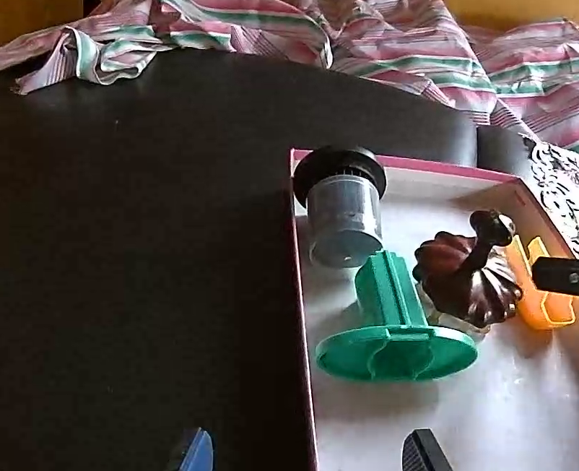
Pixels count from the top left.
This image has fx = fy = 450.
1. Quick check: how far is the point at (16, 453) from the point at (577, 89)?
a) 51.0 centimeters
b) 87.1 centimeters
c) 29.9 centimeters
b
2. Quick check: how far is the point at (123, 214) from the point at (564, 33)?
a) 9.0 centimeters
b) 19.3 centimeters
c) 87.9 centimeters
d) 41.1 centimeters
c
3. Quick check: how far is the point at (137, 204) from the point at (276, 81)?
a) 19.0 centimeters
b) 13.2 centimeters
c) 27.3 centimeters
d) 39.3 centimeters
c
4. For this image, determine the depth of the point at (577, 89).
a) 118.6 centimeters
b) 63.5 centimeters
b
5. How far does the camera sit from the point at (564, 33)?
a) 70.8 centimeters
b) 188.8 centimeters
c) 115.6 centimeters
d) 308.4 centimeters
a
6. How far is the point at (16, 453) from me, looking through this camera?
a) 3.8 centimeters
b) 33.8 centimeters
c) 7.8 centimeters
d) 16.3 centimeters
d
